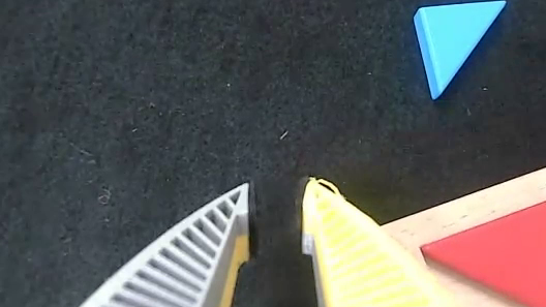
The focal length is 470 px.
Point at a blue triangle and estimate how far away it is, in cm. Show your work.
Pixel: (455, 40)
Edge pixels: (415, 11), (472, 52)
Size in the image = √((472 − 415)² + (52 − 11)²) = 70 px
Real size ≈ 2.5 cm
Depth = focal length × real size ÷ size in the image = 470 × 2.5 ÷ 70 = 16.8 cm
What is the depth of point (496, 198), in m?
0.16
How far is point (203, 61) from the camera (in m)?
0.17
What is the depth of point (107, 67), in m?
0.17
